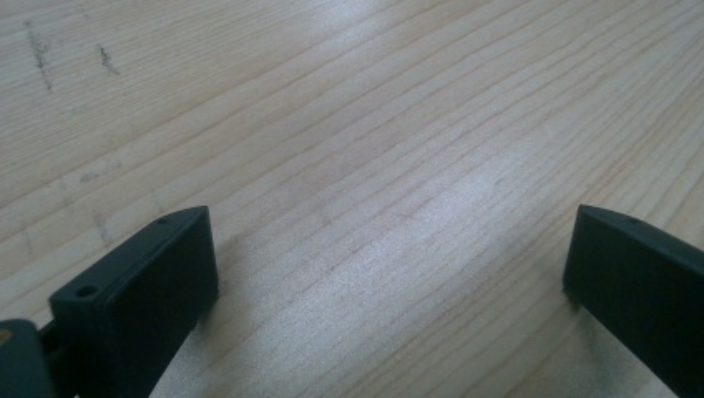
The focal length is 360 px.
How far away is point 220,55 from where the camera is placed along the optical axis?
139 mm

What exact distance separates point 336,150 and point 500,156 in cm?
5.5

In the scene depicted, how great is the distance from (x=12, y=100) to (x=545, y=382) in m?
0.19

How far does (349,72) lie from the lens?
135mm

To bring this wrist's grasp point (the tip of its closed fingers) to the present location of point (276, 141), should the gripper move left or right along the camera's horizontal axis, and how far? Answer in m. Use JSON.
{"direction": "left", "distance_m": 0.035}

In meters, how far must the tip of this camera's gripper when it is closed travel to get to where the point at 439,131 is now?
0.04

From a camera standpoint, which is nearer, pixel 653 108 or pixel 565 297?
pixel 565 297

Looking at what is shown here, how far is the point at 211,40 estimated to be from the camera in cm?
14.2

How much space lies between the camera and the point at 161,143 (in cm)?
12.2

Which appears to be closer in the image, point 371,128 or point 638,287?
point 638,287

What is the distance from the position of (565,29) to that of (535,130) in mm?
54

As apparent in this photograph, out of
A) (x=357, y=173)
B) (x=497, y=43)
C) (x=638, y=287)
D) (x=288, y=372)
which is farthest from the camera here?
(x=497, y=43)

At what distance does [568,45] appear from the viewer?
0.458ft

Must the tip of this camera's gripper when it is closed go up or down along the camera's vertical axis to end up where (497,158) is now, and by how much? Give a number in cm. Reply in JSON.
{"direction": "up", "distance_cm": 2.1}

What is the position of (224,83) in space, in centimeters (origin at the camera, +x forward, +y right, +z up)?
(13.3, -4.7, 4.3)

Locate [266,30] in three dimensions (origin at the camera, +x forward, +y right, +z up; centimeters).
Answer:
(14.5, -3.5, 6.8)

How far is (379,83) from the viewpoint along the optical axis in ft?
0.44

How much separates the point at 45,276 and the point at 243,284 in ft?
0.19

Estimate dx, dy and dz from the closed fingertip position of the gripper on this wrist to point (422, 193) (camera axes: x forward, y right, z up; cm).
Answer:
(0.1, 1.3, 0.9)

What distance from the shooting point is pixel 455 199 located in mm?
113

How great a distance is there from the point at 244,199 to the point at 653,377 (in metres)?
0.12

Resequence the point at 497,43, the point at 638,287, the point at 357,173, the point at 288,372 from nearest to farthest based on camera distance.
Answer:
the point at 638,287, the point at 288,372, the point at 357,173, the point at 497,43

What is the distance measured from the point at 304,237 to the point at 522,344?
0.07 meters

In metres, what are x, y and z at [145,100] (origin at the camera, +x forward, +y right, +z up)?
(0.130, -0.075, 0.036)

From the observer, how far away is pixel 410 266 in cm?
10.4

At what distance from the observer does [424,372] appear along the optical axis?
92mm

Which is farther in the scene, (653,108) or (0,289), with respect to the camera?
(653,108)
